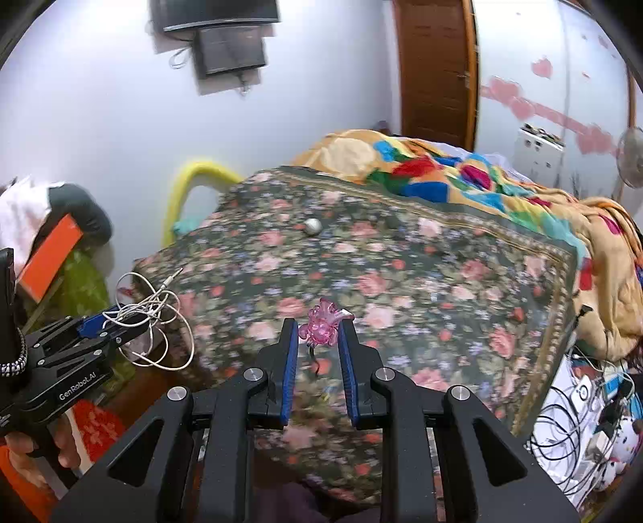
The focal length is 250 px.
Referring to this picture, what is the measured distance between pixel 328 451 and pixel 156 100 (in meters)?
1.359

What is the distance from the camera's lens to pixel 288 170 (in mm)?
774

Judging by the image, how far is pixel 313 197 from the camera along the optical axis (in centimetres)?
66.8

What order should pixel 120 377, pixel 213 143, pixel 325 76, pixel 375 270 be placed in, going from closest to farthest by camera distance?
pixel 375 270 → pixel 120 377 → pixel 213 143 → pixel 325 76

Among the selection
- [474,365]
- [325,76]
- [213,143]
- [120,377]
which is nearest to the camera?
[474,365]

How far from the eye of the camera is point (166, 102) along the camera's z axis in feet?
2.680

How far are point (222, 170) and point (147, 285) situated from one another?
863 millimetres

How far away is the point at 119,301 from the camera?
0.803 metres

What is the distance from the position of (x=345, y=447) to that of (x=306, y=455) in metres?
0.074

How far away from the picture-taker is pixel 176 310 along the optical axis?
434 mm

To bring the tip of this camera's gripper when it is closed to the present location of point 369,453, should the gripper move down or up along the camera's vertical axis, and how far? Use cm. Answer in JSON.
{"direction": "down", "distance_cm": 21.8}

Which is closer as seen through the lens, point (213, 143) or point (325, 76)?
point (213, 143)

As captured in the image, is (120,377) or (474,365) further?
(120,377)

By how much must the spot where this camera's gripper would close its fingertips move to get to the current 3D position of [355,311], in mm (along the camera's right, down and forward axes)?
(68, 41, 283)

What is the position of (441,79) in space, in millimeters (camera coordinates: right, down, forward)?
(1304, -1903, 1736)

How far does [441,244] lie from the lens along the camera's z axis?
48.0 cm

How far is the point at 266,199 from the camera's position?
27.83 inches

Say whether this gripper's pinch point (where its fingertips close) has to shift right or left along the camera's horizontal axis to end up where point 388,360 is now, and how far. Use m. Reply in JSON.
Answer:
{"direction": "right", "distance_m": 0.110}

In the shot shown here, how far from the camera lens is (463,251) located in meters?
0.448

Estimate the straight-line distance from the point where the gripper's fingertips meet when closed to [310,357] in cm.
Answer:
25.3

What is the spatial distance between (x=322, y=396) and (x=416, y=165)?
0.688m

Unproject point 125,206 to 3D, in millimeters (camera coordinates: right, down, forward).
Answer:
(-875, -273, 885)

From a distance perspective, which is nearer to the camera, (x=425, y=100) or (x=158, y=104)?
(x=158, y=104)

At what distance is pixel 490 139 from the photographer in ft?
4.575

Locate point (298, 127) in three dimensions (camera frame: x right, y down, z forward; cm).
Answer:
(-10.7, -94.6, 150.8)

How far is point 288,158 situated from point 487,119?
5.214 feet

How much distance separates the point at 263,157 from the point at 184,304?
1.225m
